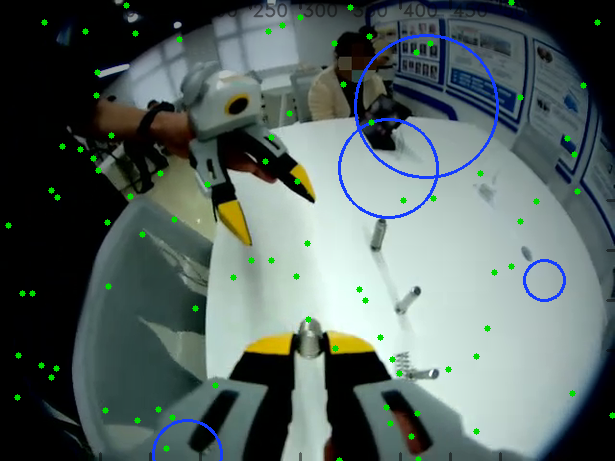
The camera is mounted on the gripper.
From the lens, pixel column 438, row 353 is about 7.1 inches away.
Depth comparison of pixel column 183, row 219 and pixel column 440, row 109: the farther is pixel column 440, row 109.
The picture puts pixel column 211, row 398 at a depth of 1.9 inches.
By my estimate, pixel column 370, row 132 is 20.2 inches from the camera.
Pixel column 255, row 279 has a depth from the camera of 10.9 inches.
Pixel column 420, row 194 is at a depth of 14.0 inches.
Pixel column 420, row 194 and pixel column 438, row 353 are 11.6 inches apart.
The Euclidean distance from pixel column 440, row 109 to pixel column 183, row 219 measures 133.9 inches.
